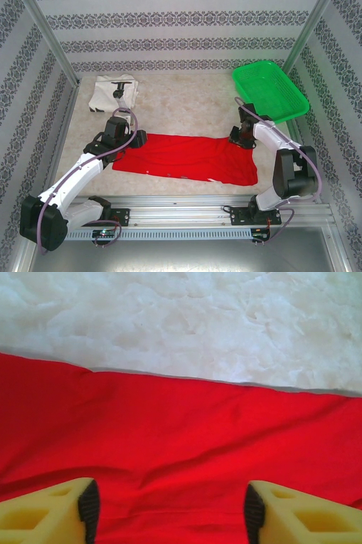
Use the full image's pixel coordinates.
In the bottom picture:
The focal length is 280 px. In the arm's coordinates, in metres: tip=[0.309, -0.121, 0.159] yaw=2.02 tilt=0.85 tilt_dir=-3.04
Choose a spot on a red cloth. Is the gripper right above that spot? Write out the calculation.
Red cloth: at (175, 432)
Where the gripper would land: (107, 489)
Error right in the image ≈ 0.054 m
Error up in the image ≈ 0.048 m
Image right, in the arm's axes = (cos(yaw), sin(yaw)) = (cos(2.02), sin(2.02)) = (-0.434, 0.901)
Image up, in the arm's axes = (-sin(yaw), cos(yaw)) = (-0.901, -0.434)
Move = error right · image right + error up · image up = 0.054 · (-0.434, 0.901) + 0.048 · (-0.901, -0.434) = (-0.067, 0.028) m
New position = tip + move = (0.309, -0.121) + (-0.067, 0.028) = (0.242, -0.093) m
Distance to move = √((-0.067)² + 0.028²) = 0.073 m
Lined up (within 0.02 m)? 0.073 ≥ 0.02, so no
